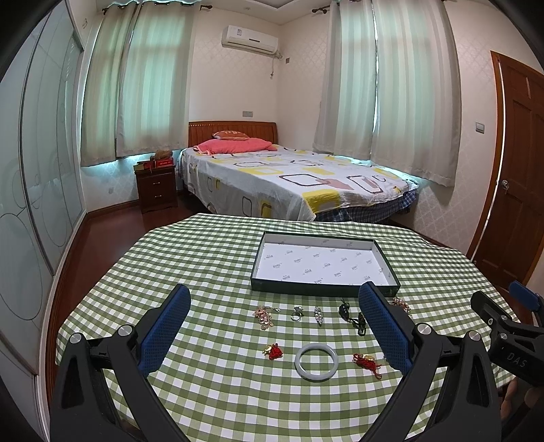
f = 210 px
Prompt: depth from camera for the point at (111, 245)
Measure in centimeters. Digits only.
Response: 136.4

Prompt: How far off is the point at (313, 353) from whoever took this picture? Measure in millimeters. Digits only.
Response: 290

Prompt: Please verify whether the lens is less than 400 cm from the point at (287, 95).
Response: Yep.

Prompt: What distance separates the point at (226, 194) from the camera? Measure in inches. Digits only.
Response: 51.6

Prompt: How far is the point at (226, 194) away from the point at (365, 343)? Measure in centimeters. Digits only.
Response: 119.0

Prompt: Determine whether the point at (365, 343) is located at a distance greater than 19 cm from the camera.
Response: Yep.

